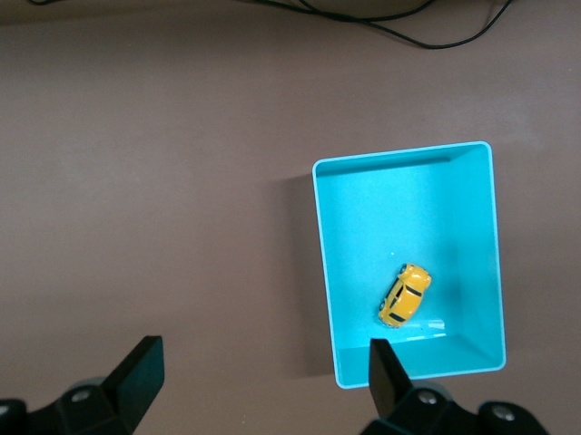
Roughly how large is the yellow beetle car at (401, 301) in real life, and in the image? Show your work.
Real size ≈ 10.8 cm
Edges: (388, 325), (421, 267)
Apparent size = √((421 − 388)² + (325 − 267)²) = 67 px
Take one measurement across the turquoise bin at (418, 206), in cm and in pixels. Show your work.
Real size ≈ 25.8 cm
Edges: (325, 274), (499, 255)
Apparent size = √((499 − 325)² + (274 − 255)²) = 175 px
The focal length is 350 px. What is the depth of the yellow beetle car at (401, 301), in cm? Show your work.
Distance from the camera = focal length × real size / apparent size = 350 × 10.8 / 67 = 56.4 cm
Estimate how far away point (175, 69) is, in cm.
55.5
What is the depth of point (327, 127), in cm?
56.5
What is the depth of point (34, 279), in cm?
57.9
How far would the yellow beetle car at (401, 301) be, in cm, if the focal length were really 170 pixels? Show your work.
Distance from the camera = focal length × real size / apparent size = 170 × 10.8 / 67 = 27.4 cm
